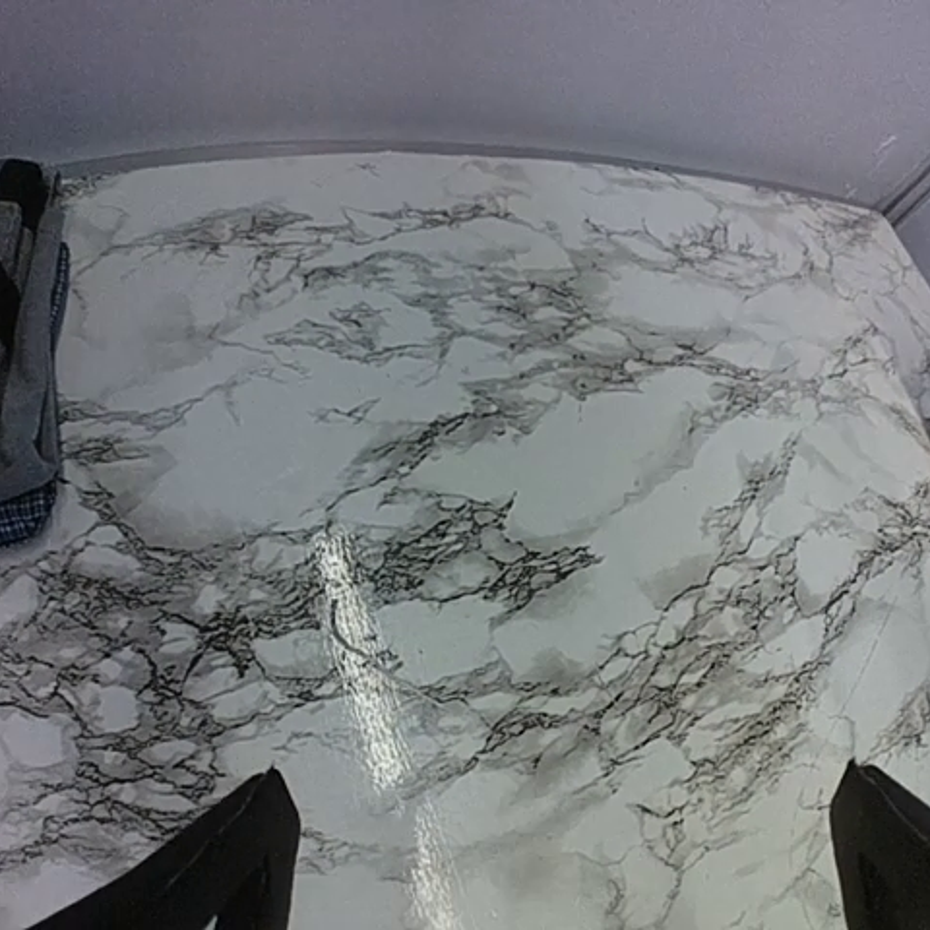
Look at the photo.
left or right to line up w/ the blue checked cloth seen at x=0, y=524?
left
How far past the fingertips, in the pointing direction, is the blue checked cloth? Report lengths in millimeters.
128
